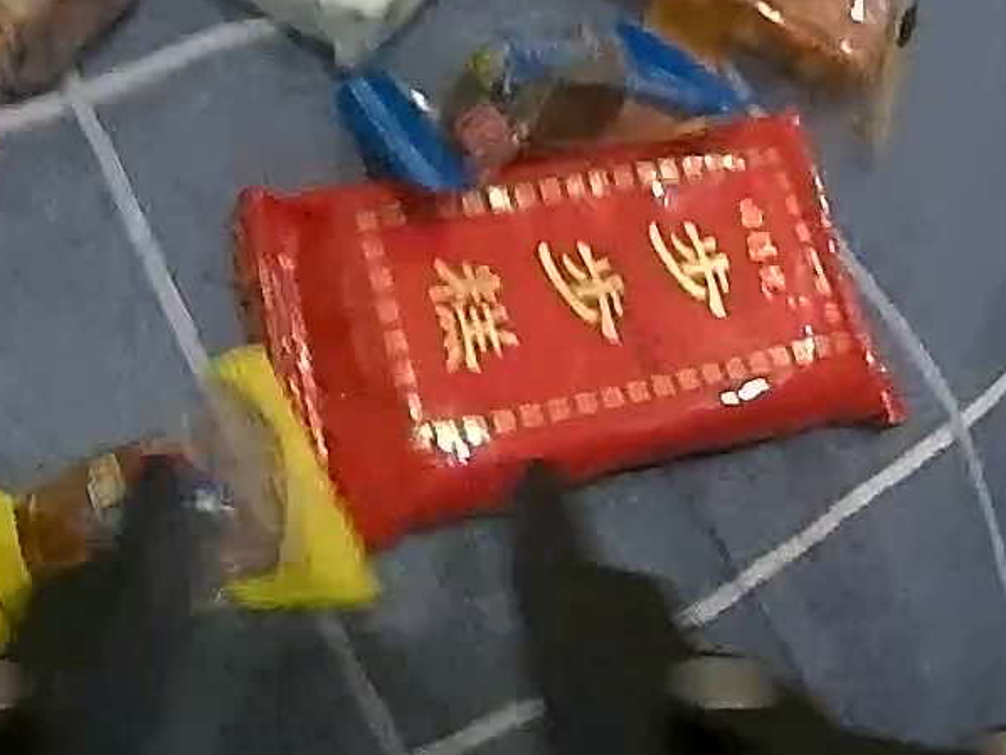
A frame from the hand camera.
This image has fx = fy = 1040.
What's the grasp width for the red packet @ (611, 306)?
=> About 51 mm
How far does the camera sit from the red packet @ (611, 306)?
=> About 158 mm
